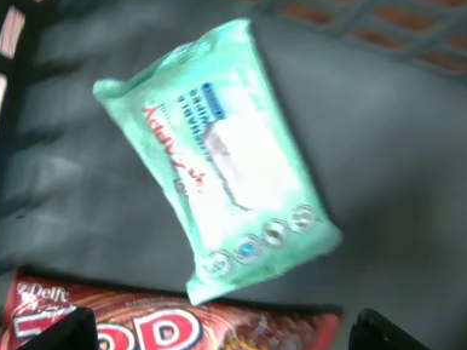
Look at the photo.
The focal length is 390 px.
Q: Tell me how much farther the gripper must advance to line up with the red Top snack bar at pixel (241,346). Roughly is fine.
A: 8 cm.
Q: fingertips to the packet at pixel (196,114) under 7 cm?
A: No.
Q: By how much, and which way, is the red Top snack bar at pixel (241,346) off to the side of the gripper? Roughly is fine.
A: Right: 1 cm.
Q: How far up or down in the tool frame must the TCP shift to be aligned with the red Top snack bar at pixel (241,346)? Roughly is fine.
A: Down: 9 cm.
